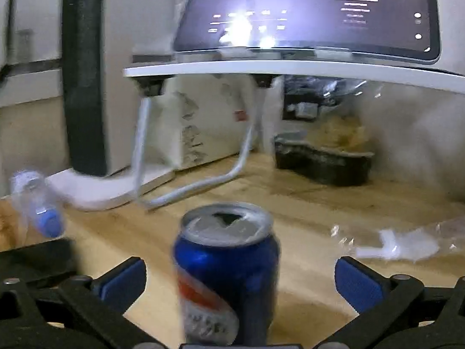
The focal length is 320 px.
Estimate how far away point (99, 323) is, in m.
0.064
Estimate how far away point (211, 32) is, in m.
0.275
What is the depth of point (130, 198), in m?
0.493
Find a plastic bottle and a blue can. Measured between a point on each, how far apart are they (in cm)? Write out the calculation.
Plastic bottle: pixel (35, 201), depth ≈ 37.4 cm
Blue can: pixel (226, 249), depth ≈ 16.0 cm
Difference in the image plane ≈ 28.2 cm
Depth difference = 37.4 − 16.0 = 21.4 cm
Total distance = √(difference in the image plane² + depth difference²) = √(28.2² + 21.4²) = 35.4 cm
